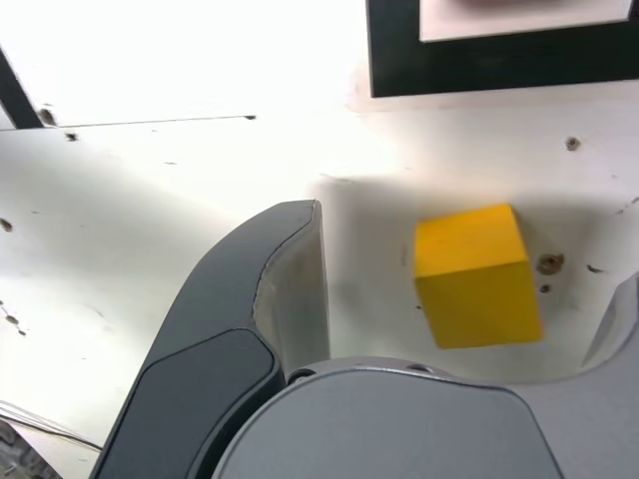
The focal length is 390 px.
I'm curious how long the yellow cube at pixel (478, 276) is. Write numbers in words.
five centimetres

How wide does the yellow cube at pixel (478, 276) measure? Write numbers in words.
four centimetres

